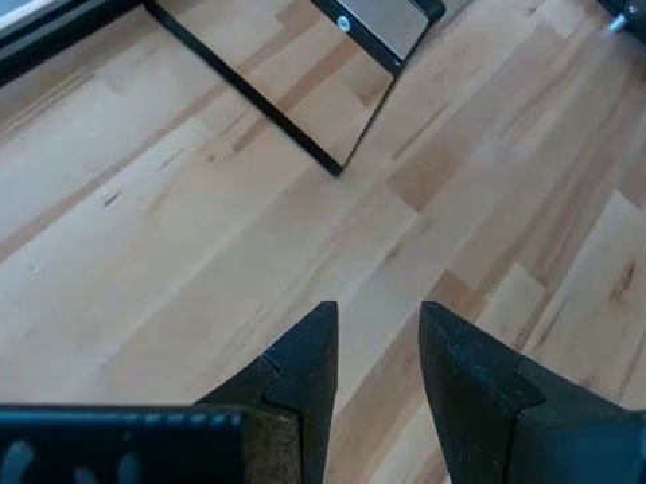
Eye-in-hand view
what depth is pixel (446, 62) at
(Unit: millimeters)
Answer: around 410 mm
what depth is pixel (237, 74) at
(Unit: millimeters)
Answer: around 354 mm
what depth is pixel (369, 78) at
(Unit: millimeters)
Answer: around 383 mm
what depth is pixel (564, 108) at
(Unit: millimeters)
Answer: around 430 mm
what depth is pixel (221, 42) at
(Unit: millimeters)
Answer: around 359 mm
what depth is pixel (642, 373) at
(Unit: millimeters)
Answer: around 358 mm
